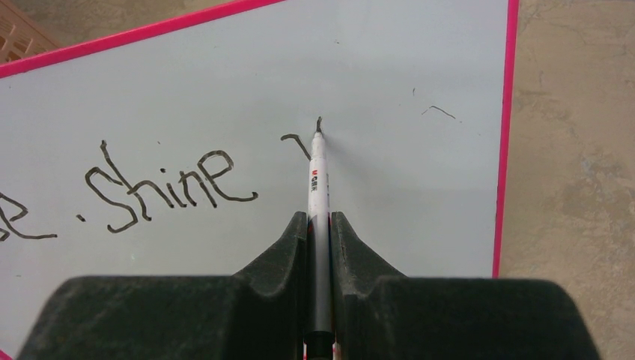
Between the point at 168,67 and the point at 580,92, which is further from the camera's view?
the point at 580,92

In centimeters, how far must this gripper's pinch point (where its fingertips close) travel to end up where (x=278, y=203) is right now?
7.3

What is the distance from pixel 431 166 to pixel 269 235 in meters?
0.121

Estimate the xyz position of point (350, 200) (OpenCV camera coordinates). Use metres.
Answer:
(0.018, 0.010, 0.222)

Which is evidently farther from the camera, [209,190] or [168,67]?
[209,190]

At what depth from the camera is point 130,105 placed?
176 millimetres

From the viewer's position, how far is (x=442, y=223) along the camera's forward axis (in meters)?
0.242

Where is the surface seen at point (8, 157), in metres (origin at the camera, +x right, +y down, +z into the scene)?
(-0.179, -0.016, 0.182)

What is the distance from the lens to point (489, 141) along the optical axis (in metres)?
0.211

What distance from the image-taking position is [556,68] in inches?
16.22

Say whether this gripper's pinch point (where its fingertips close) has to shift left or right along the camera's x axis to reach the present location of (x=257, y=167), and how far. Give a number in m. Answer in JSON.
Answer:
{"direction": "left", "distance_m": 0.040}

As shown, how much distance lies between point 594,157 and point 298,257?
42.7 cm

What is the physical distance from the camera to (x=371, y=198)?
223mm

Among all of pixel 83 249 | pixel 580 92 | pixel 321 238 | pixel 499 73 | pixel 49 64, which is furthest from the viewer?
pixel 580 92

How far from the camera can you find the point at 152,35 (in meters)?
0.161

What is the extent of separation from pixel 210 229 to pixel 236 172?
0.049 meters

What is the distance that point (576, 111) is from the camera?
0.391m

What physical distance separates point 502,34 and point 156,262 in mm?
263

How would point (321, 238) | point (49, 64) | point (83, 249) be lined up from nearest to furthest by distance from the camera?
point (321, 238), point (49, 64), point (83, 249)

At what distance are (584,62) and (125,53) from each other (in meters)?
0.507

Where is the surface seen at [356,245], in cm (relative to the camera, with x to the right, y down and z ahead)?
(1.0, 1.9, 10.1)

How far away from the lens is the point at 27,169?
18.7 cm

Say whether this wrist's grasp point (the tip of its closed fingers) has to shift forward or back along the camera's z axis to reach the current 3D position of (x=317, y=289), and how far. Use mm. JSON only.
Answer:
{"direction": "back", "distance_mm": 60}

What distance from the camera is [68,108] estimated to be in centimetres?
17.3

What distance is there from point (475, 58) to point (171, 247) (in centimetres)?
22.9

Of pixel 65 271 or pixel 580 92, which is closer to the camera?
pixel 65 271

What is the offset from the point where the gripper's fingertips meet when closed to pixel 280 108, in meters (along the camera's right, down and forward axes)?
(-0.023, -0.059, 0.036)
